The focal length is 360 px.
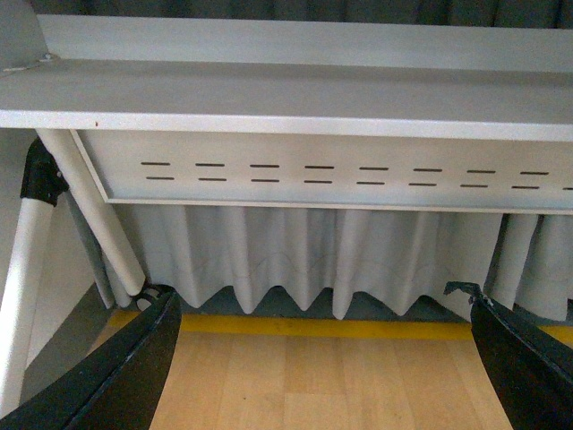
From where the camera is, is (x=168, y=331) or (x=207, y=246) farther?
(x=207, y=246)

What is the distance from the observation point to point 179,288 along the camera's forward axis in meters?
0.803

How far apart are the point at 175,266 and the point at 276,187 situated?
0.323 metres

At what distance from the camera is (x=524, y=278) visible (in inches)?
29.32

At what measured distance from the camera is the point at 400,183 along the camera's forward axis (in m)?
0.589

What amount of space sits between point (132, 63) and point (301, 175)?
12.81 inches

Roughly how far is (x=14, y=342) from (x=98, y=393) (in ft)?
1.767

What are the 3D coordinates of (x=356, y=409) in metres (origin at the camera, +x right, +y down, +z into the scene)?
(0.131, 0.353, 0.661)

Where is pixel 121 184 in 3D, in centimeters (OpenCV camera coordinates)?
(-27.5, -6.0, 59.4)

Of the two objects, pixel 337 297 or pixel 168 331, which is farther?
pixel 337 297

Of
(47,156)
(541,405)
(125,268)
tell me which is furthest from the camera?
(125,268)

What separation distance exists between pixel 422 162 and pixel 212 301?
0.566 m

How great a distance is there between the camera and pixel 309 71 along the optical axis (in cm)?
55.4

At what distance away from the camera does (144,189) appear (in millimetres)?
608

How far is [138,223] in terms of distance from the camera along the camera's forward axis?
763 millimetres

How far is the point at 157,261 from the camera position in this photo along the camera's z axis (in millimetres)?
802

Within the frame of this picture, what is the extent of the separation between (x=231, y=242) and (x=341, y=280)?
247mm

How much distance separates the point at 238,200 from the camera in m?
0.623

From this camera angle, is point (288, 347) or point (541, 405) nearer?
point (541, 405)

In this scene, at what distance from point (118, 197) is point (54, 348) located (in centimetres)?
29.2

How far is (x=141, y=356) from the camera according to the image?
3.04 inches

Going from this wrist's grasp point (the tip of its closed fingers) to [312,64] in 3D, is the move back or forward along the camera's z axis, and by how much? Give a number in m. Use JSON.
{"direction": "forward", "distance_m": 0.485}

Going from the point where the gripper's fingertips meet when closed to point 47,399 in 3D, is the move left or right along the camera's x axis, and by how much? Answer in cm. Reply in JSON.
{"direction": "left", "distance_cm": 5.1}

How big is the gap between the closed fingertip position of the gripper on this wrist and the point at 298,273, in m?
0.685

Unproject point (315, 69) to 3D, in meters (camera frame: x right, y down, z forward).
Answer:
(0.047, -0.239, 0.564)

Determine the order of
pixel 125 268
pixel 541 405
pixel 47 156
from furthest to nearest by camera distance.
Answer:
pixel 125 268, pixel 47 156, pixel 541 405

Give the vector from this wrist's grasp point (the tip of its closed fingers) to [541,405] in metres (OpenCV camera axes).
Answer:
(0.044, 0.017, -0.028)
